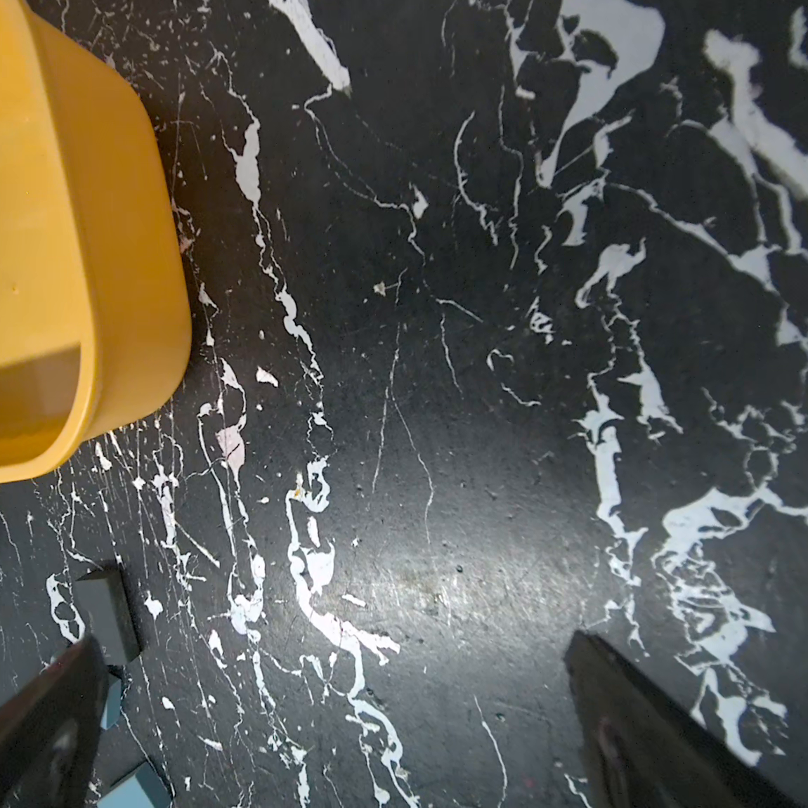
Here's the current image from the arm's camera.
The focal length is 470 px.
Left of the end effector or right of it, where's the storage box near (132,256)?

The answer is left.

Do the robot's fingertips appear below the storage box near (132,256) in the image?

Yes.

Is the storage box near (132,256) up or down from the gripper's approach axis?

It's up.

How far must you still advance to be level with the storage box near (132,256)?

Looks like 10.2 centimeters.

